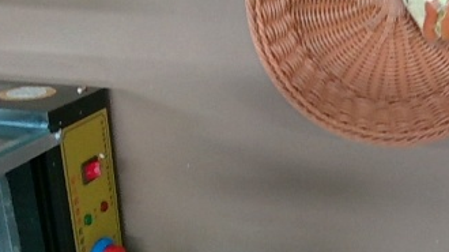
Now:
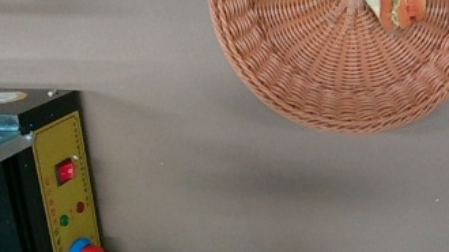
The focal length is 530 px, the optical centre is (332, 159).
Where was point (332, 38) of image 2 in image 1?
[370, 46]
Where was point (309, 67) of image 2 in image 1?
[344, 75]
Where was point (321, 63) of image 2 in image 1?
[357, 71]
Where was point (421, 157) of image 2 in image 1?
out of view
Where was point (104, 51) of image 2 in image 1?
[135, 49]
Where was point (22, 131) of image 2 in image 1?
[51, 129]
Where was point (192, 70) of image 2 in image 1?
[224, 72]
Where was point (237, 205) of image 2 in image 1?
[262, 210]
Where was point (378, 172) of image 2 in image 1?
[409, 184]
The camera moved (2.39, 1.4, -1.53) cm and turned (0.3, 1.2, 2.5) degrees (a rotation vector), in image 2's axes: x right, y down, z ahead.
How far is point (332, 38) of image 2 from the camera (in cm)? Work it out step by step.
Same point in image 1: (370, 46)
Lens distortion: small
Without the rotation = (370, 46) rotated by (-0.3, -1.2, -2.5) degrees = (354, 48)
Parallax in x = 354 - 332 = 22 px
Pixels from centre = 354 - 332 = 22 px
Depth = (focal length · move right - pixels from centre · move ahead) / parallax = (530 · 2.39 - 22 · (-1.53)) / 22 = (1266.7 - (-33.66)) / 22 = 1300.36 / 22 = 59.1 cm
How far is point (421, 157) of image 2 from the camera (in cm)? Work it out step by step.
Same point in image 1: out of view, so can't triangulate
Depth ≈ 64.0 cm
